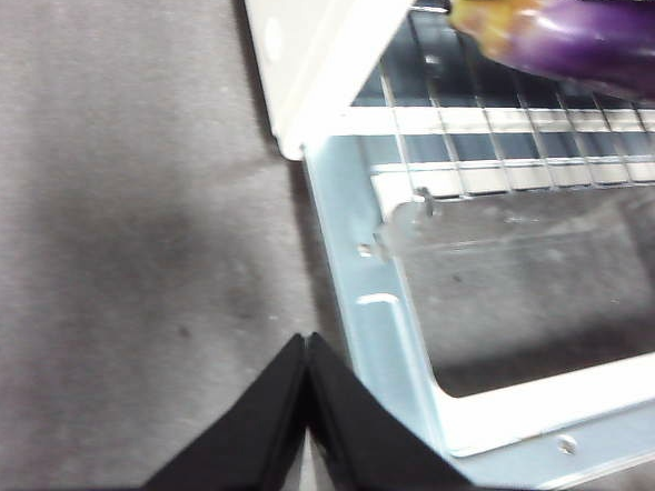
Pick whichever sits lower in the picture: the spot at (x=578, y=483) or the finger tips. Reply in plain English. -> In the picture, the spot at (x=578, y=483) appears lower than the finger tips.
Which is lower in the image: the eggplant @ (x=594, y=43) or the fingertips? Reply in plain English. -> The fingertips are lower in the image.
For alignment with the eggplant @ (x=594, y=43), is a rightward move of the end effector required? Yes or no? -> Yes.
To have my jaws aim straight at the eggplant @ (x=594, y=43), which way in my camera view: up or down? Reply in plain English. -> Aiming the end effector at the eggplant @ (x=594, y=43) requires, in the camera image, a move up.
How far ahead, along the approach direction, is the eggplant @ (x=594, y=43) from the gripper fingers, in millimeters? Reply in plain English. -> Along the gripper's pointing direction, the eggplant @ (x=594, y=43) lies ahead of the fingertips by 148 mm.
